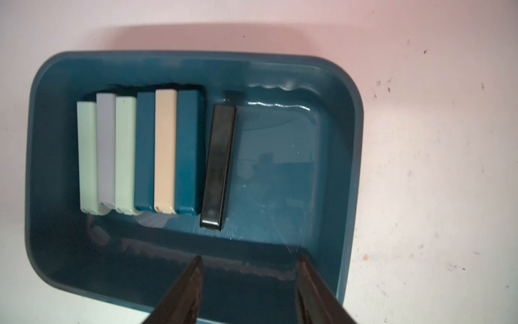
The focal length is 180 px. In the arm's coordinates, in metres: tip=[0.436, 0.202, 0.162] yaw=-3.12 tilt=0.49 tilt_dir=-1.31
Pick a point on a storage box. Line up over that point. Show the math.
Storage box: pixel (56, 252)
Going straight down, the gripper lands at: (266, 204)
Gap right in the picture: about -0.275 m
Gap up in the picture: about -0.060 m
Picture right, in the arm's axes = (cos(yaw), sin(yaw)) = (cos(-3.12), sin(-3.12)) = (-1.000, -0.022)
Picture up, in the arm's axes = (-sin(yaw), cos(yaw)) = (0.022, -1.000)
Move = gap right * picture right + gap up * picture up = -0.275 * (-1.000, -0.022) + (-0.060) * (0.022, -1.000) = (0.274, 0.066) m
Target = tip + move = (0.436, 0.202) + (0.274, 0.066) = (0.710, 0.268) m
Length of the move = sqrt(0.274^2 + 0.066^2) = 0.282 m
Lined up to begin with (within 0.02 m)? 0.282 >= 0.02, so no
